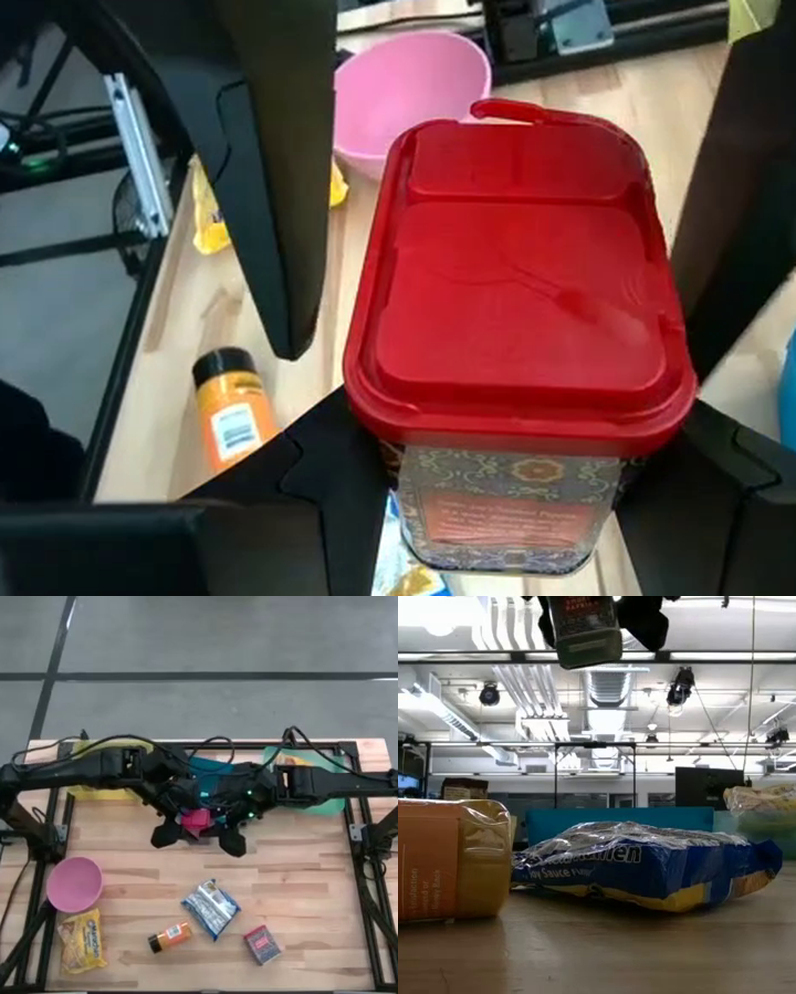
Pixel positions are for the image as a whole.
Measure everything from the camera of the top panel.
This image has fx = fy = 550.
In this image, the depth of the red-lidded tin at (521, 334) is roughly 3 inches.
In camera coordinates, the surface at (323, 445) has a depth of 3 inches.
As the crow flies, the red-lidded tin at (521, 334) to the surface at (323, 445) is 1 inch.
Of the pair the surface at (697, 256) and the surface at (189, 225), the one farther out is the surface at (189, 225).
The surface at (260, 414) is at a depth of 15 inches.
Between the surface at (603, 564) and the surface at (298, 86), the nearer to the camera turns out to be the surface at (298, 86).
